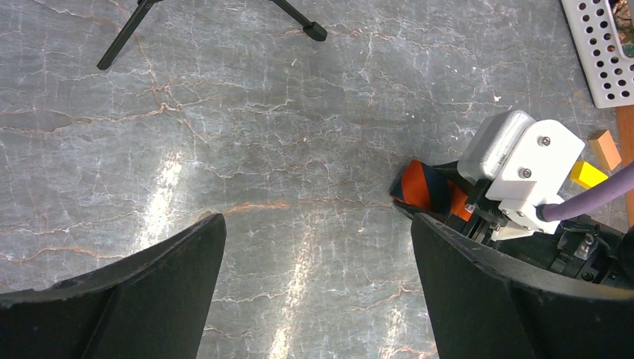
> The yellow block on the left side of the tool? Return a boolean.
False
> What's the approach-axis offset to the yellow block from the fingertips, in centimeters? No need to be exact.
Approximately 18 centimeters.
